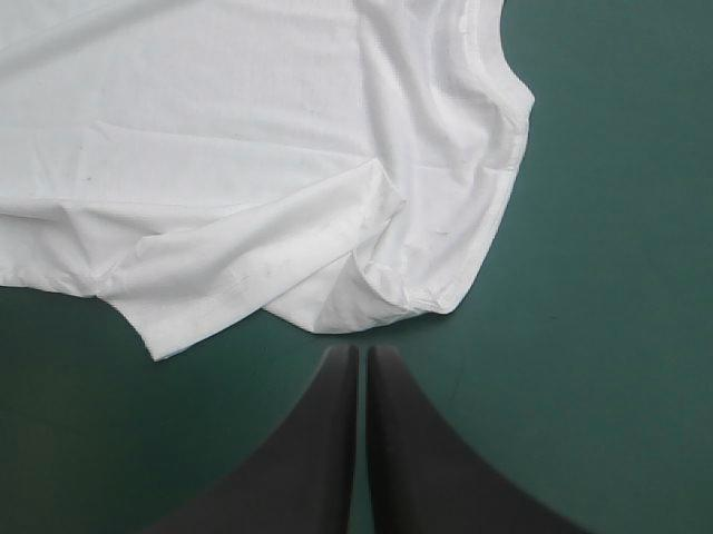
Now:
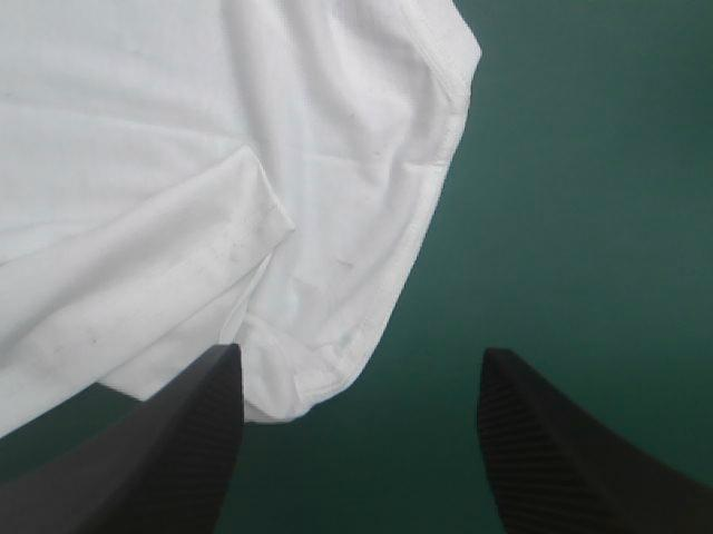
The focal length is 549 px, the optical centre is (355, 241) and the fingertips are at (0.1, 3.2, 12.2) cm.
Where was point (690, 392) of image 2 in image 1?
out of view
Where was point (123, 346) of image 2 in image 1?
[287, 277]
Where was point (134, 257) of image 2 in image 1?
[298, 221]
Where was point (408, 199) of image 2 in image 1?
[487, 191]
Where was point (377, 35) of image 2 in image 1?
[461, 91]
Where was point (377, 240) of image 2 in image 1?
[465, 219]
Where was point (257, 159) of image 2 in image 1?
[382, 166]
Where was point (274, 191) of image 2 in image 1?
[392, 183]
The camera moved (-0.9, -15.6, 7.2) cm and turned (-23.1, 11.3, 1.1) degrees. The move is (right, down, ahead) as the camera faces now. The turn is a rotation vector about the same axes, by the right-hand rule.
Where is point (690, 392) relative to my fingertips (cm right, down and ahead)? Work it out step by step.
Same point in image 1: out of view, so can't triangulate
Estimated depth ≈ 28.0 cm
Right of the camera ≈ 16.9 cm
Down from the camera ≈ 7.6 cm
Offset = (right, down, depth) - fingertips = (16.9, 7.6, 28.0) - (0.1, 3.2, 12.2) = (16.8, 4.4, 15.8) cm
If I closed now, would that point be between the fingertips? no
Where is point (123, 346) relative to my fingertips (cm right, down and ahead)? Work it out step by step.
Same point in image 1: (287, 277)
Lens distortion: small
Corrected for the turn = (287, 277) rotated by (23.1, -11.3, -1.1) degrees = (162, 46)
Disparity in y = 46 - 346 = -300 px
Pixels from centre = 46 - 241 = -195 px
Depth = (focal length * move down - pixels from centre * move ahead) / disparity = (549 * (-15.6) - (-195) * 7.2) / (-300) = (-8564.4 - (-1404)) / (-300) = -7160.4 / (-300) = 23.9 cm
Right of the camera = (x - centre x) * depth / focal length = (123 - 355) * 23.9 / 549 = -10.1 cm
Down from the camera = (y - centre y) * depth / focal length = (346 - 241) * 23.9 / 549 = 4.6 cm
Offset = (right, down, depth) - fingertips = (-10.1, 4.6, 23.9) - (0.1, 3.2, 12.2) = (-10.2, 1.4, 11.7) cm
If I closed now, would that point be between the fingertips? no
